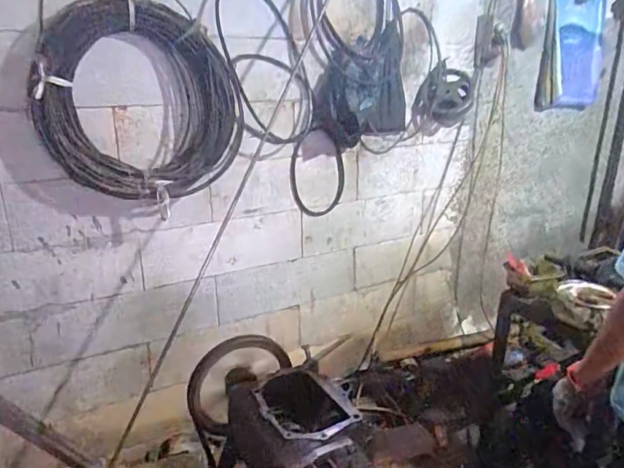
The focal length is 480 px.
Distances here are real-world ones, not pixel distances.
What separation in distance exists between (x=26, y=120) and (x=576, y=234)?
8.145 feet

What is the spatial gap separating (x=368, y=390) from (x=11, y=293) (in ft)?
4.643

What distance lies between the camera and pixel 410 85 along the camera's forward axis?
1.868 metres

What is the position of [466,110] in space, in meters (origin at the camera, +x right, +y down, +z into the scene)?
(0.621, -0.498, 1.950)

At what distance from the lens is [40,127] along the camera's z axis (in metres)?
1.361

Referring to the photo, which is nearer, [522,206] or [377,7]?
[377,7]

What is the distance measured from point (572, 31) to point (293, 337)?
71.02 inches

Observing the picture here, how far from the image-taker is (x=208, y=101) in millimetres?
1419

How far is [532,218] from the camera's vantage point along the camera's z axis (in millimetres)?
2400

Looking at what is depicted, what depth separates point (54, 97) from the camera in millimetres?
1317

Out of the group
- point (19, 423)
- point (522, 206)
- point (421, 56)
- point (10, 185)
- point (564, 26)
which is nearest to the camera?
point (10, 185)

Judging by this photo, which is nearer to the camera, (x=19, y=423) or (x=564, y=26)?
(x=19, y=423)

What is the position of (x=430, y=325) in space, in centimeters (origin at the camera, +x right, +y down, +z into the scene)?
(53.9, 41.9, 221.2)

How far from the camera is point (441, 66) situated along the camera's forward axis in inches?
71.37

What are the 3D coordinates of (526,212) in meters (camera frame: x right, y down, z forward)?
(1.051, -0.104, 2.374)

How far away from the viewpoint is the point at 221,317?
177.6 centimetres

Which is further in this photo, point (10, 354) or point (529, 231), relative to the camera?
point (529, 231)

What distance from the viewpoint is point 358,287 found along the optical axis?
199.5 cm

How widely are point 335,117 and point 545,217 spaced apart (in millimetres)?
1378

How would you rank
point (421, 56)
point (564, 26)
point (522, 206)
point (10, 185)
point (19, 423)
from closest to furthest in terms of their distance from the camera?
point (10, 185) < point (19, 423) < point (421, 56) < point (564, 26) < point (522, 206)

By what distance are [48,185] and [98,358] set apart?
1.972 ft

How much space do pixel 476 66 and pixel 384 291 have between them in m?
0.984

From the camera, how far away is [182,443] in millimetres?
1804
